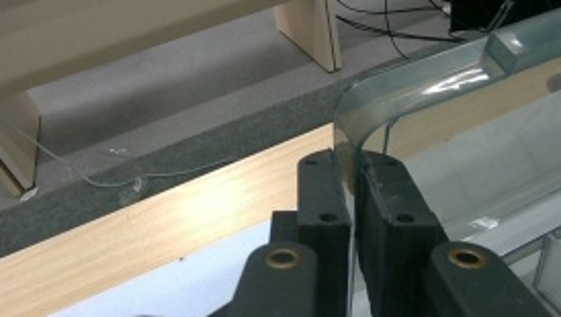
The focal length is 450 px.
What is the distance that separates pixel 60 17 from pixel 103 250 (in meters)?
1.219

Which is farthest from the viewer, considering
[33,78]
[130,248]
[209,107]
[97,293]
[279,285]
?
[209,107]

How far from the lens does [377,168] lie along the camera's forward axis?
94mm

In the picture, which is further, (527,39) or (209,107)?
(209,107)

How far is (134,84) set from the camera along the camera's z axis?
2067 mm

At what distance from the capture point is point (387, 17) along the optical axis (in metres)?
2.059

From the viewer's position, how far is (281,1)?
5.186ft

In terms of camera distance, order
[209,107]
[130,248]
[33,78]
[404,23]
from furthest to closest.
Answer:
[404,23]
[209,107]
[33,78]
[130,248]

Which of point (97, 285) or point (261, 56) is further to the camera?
point (261, 56)

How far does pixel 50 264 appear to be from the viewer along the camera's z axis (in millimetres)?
338

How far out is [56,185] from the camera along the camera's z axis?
1546 millimetres

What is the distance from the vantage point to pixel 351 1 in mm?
2287

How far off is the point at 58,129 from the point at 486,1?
5.517 ft

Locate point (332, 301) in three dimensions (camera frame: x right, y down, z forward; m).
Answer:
(0.010, 0.026, 0.079)

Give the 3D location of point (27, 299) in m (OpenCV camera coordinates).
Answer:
(-0.173, 0.097, 0.316)

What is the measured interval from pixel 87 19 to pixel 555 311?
1451 millimetres

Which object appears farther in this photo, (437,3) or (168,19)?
(437,3)

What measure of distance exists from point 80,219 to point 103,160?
0.291 meters

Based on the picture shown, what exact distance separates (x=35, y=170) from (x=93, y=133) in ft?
0.805

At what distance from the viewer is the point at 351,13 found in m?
2.175

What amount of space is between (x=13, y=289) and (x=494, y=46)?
352 millimetres

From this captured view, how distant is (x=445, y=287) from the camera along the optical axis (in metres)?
0.063

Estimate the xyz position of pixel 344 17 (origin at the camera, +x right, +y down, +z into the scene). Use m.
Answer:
(0.317, -0.687, 2.144)
